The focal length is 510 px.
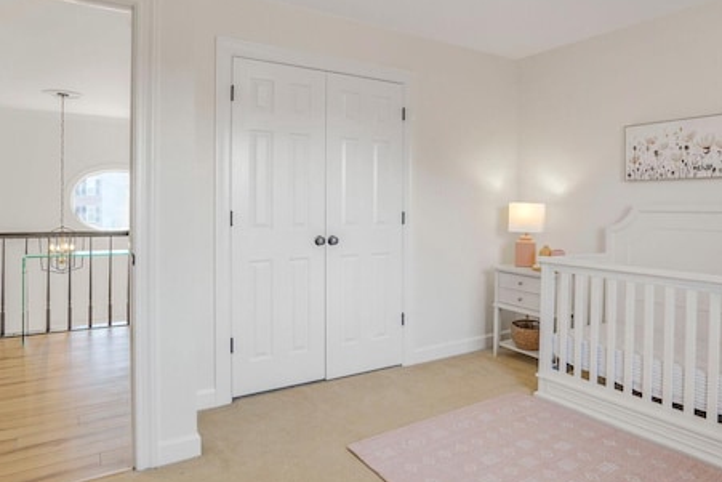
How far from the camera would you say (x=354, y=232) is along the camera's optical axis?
3.42m

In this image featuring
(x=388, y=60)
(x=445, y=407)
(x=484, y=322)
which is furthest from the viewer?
(x=484, y=322)

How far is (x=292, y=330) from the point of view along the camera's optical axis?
325 centimetres

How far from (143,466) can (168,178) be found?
124 centimetres

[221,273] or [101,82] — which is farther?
[101,82]

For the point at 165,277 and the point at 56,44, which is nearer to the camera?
the point at 165,277

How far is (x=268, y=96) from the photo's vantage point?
3.04m

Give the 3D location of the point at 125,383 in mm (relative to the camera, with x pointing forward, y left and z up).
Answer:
(3504, 1528, -921)

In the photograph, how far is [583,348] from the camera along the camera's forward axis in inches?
111

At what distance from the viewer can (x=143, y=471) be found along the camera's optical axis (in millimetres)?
2298

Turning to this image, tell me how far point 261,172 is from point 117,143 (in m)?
4.82

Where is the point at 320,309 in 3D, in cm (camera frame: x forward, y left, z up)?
(334, 25, -44)

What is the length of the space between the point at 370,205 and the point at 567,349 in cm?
153

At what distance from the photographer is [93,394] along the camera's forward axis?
3312 millimetres

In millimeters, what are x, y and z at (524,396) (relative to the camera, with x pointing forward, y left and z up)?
(3023, -980, -921)

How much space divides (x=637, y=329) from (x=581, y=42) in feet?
6.71

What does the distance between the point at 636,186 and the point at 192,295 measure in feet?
9.14

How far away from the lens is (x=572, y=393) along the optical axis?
111 inches

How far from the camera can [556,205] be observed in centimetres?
376

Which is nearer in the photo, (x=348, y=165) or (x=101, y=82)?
(x=348, y=165)

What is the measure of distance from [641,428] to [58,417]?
3072 mm

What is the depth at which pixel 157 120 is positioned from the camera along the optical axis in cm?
221

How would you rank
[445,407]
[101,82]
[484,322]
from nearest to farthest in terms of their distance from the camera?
1. [445,407]
2. [484,322]
3. [101,82]
